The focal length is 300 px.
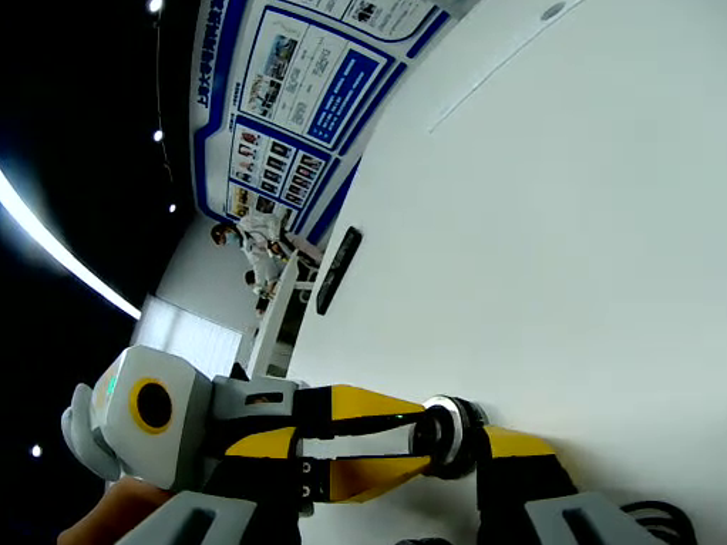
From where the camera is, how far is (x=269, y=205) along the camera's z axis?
11.718 feet

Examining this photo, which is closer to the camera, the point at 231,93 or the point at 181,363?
the point at 181,363

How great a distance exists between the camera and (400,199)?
15.23 inches

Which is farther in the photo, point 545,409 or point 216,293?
point 216,293

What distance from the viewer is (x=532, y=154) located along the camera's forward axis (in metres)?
0.168

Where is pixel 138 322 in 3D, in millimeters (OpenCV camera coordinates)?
(-3176, 629, 3323)

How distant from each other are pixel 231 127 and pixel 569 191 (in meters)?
3.163

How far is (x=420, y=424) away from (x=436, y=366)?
0.167 feet

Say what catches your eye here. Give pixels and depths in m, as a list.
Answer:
- small metal wheel [454, 436]: 0.116 m

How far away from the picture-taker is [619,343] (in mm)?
78

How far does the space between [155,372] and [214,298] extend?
4.252m

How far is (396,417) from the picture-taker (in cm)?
13.4

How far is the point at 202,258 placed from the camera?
13.104 ft

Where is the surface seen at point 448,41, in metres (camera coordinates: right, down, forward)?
(0.204, -0.609, 0.594)

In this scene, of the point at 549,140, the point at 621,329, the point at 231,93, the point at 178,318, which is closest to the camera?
the point at 621,329

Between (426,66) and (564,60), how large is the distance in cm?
66.0

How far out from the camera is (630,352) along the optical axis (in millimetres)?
72

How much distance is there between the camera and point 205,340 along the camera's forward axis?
142.06 inches
